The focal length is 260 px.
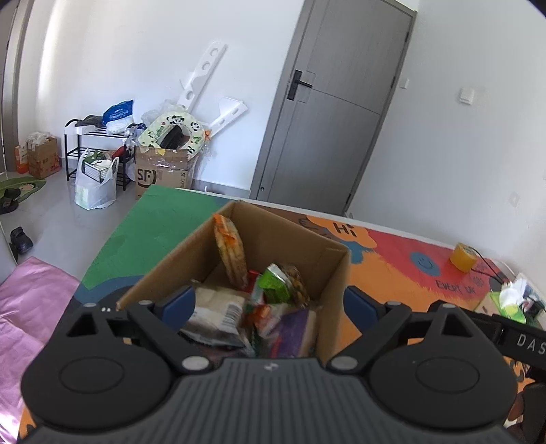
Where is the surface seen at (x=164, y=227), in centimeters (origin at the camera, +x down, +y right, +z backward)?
(-0.3, -17.2, -39.1)

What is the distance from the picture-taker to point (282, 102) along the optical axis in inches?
65.79

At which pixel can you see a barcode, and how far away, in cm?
(231, 317), 19.1 cm

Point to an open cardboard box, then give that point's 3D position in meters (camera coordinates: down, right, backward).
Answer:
(328, 270), at (0.051, 0.072, -0.308)

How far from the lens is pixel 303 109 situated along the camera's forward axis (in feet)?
5.619

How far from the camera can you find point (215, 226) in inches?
10.39

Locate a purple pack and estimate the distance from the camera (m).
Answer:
[293, 331], 0.208 m

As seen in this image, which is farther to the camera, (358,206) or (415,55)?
(358,206)

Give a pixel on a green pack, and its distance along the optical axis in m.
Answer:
(273, 283), 0.272 m

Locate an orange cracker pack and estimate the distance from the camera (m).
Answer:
[230, 253], 0.260 m

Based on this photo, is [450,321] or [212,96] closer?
[450,321]

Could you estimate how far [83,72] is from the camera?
4.358 ft

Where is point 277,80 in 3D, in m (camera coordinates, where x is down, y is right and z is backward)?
(-1.055, 0.051, -1.580)

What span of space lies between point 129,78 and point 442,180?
217.6 cm

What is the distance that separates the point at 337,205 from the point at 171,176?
1397 mm

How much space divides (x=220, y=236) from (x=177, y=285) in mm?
67

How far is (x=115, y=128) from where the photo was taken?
1.493 m

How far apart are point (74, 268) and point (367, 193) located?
2.057 m

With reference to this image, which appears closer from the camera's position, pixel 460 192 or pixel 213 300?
pixel 213 300

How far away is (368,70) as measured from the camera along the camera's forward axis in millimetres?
1546

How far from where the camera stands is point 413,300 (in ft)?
1.307

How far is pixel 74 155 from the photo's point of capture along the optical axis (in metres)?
1.611
